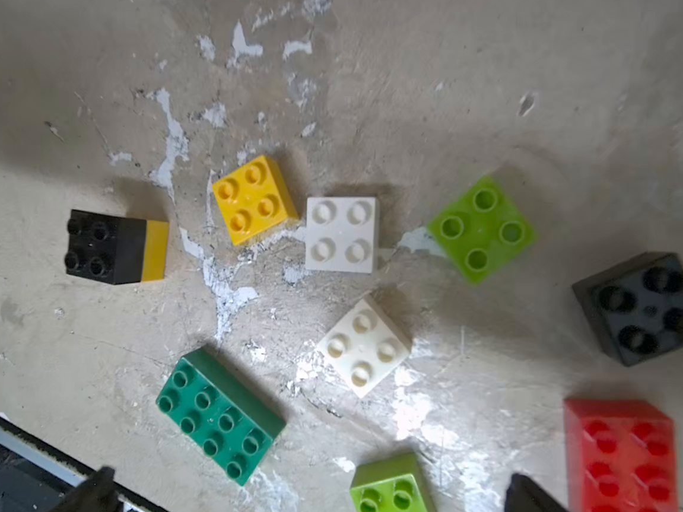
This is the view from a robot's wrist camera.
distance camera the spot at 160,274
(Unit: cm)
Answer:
22.3 cm
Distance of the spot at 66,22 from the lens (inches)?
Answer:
9.3 in
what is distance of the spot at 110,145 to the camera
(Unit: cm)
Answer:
23.3 cm
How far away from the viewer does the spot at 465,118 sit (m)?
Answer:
0.193 m
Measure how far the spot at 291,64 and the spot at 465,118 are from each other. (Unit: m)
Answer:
0.091 m
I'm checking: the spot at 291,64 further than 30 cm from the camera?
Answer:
Nope
